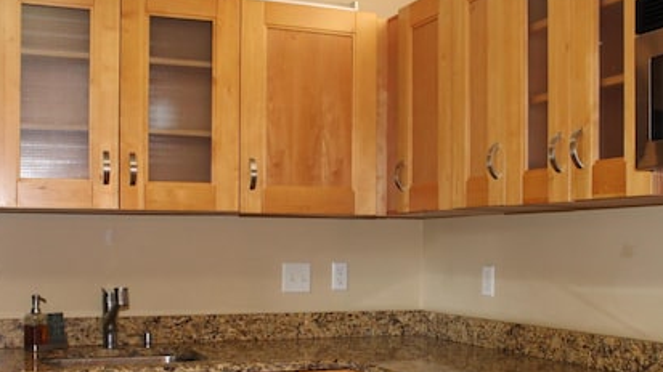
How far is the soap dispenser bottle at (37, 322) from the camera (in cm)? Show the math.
Edge pixels: (36, 293), (36, 351)
Real span: about 19.7 cm
Span in the image = 351 - 293 = 58 px
Focal length: about 820 px
Depth = focal length * real span / span in the image = 820 * 19.7 / 58 = 278.5 cm
